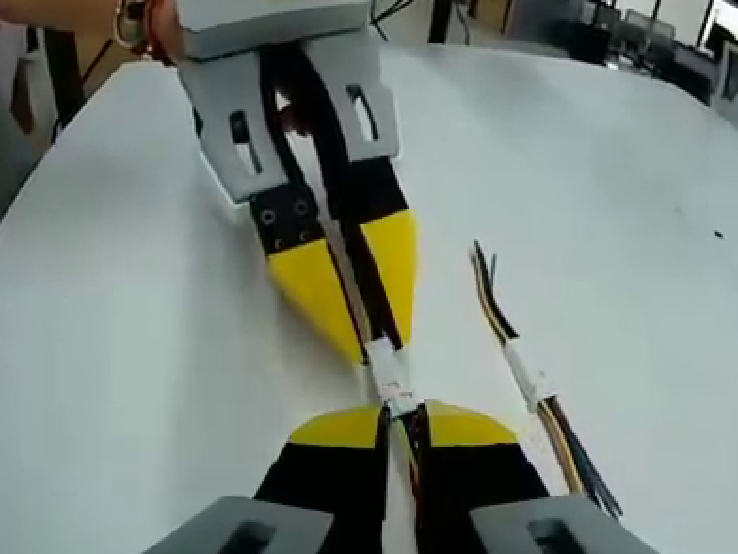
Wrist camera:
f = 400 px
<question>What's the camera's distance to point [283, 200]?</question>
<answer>~136 millimeters</answer>
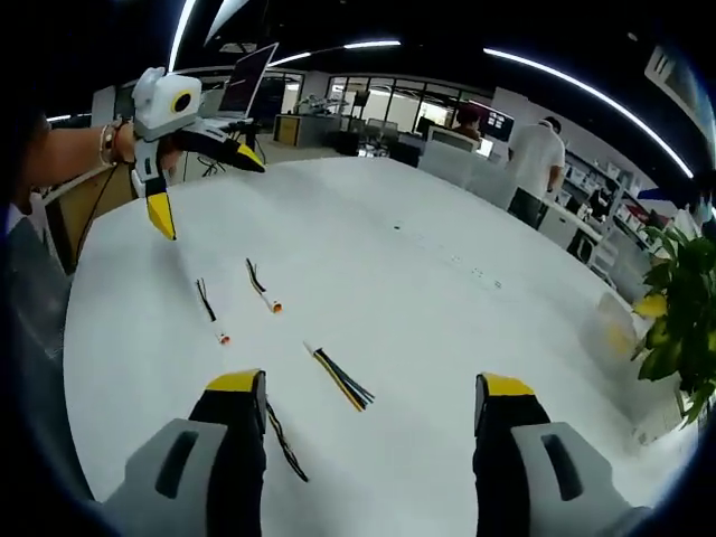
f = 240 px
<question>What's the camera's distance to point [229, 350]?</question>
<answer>~181 millimeters</answer>
